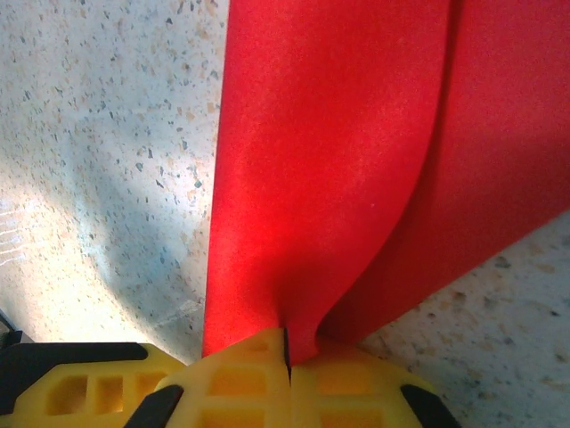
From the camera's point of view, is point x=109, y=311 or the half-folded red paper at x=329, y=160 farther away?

point x=109, y=311

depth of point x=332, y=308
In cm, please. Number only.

8.1

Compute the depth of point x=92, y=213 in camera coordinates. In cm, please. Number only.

15.9

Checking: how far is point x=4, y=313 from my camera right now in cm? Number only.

44.9

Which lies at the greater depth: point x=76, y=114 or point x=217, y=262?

point x=76, y=114

